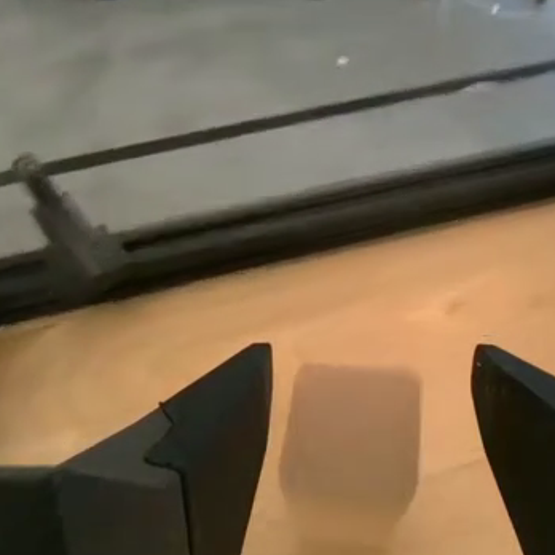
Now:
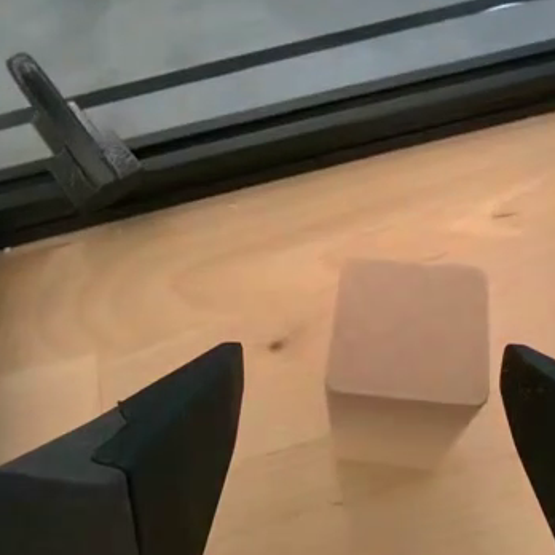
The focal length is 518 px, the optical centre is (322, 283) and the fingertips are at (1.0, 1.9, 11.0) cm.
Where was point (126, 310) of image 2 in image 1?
[106, 390]
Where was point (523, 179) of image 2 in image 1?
[474, 274]
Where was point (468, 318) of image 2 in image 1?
[404, 416]
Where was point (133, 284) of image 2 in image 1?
[113, 366]
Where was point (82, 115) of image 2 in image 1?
[76, 211]
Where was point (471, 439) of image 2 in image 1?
[414, 518]
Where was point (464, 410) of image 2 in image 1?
[398, 498]
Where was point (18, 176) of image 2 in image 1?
[14, 265]
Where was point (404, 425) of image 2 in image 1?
[351, 508]
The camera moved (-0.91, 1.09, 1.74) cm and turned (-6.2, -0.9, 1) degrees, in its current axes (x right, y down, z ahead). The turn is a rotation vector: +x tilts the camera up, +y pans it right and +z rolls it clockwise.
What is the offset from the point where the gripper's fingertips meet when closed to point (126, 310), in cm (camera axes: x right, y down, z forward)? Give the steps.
In image 1: (106, 390)
Lens distortion: small
Corrected for the turn = (106, 390) rotated by (6.2, 0.9, -1) degrees = (120, 336)
Shift in y = 336 − 310 = 26 px
Pixels from centre = 336 − 283 = 53 px
Depth = (focal length × move down − pixels from centre × move ahead) ÷ shift = (518 × 1.09 − 53 × 1.74) ÷ 26 = (564.62 − 92.22) ÷ 26 = 472.4 ÷ 26 = 18.2 cm
Right of the camera = (x − centre x) × depth ÷ focal length = (126 − 322) × 18.2 ÷ 518 = -6.9 cm
Down from the camera = (y − centre y) × depth ÷ focal length = (310 − 283) × 18.2 ÷ 518 = 0.9 cm
Offset = (right, down, depth) − fingertips = (-6.9, 0.9, 18.2) − (1.0, 1.9, 11.0) = (-7.9, -1.0, 7.2) cm
Is that point where the fingertips would close? no
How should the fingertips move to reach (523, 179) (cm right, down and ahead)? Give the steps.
In image 1: (474, 274)
Lens distortion: small
Corrected for the turn = (474, 274) rotated by (6.2, 0.9, -1) degrees = (483, 215)
Shift in x = 483 − 523 = -40 px
Pixels from centre = 483 − 322 = 161 px
Depth = (focal length × move right − pixels from centre × move ahead) ÷ shift = (518 × (-0.91) − 161 × 1.74) ÷ (-40) = (-471.38 − 280.14) ÷ (-40) = -751.52 ÷ (-40) = 18.8 cm
Right of the camera = (x − centre x) × depth ÷ focal length = (523 − 322) × 18.8 ÷ 518 = 7.3 cm
Down from the camera = (y − centre y) × depth ÷ focal length = (179 − 283) × 18.8 ÷ 518 = -3.8 cm
Offset = (right, down, depth) − fingertips = (7.3, -3.8, 18.8) − (1.0, 1.9, 11.0) = (6.3, -5.7, 7.8) cm
Is that point where the fingertips would close? no
